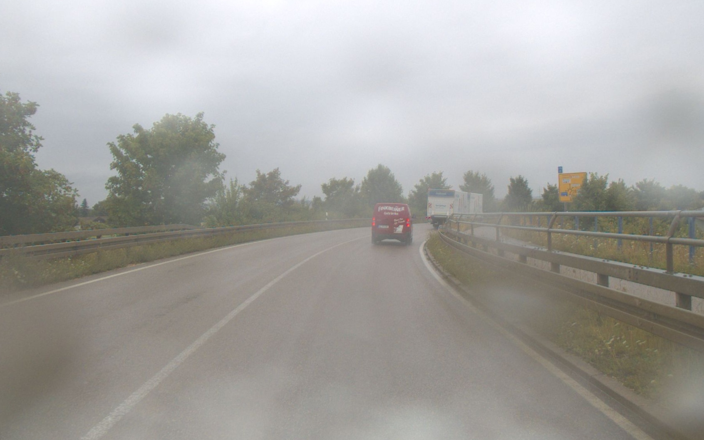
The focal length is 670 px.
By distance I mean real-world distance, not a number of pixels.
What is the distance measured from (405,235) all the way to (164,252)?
1347 centimetres

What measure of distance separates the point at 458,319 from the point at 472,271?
5526 millimetres

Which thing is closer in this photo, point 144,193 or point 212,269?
point 212,269

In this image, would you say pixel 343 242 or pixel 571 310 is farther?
pixel 343 242

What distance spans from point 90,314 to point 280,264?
373 inches

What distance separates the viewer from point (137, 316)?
31.2ft

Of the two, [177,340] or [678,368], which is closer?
[678,368]

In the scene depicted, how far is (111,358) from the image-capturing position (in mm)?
7025

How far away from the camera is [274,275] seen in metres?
15.9

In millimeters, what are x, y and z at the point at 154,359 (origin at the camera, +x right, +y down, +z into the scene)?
(-2022, 1360, 6851)

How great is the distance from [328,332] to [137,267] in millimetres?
10151

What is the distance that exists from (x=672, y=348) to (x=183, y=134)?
97.5ft

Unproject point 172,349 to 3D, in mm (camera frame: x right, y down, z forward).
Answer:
(-1957, 1344, 7332)

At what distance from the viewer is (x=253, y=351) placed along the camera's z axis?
7.47m

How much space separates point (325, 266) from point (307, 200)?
152 feet

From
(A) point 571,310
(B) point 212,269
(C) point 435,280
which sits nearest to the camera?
(A) point 571,310

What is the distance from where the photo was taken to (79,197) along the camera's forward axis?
716 inches

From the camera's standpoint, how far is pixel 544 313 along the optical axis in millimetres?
8326

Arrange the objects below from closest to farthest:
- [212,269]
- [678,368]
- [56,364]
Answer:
1. [678,368]
2. [56,364]
3. [212,269]

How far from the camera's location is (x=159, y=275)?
15.1 metres

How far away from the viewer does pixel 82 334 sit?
8072mm

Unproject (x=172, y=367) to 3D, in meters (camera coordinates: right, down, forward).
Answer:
(-1.74, 1.36, 6.52)

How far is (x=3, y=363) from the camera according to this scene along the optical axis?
6.56 m
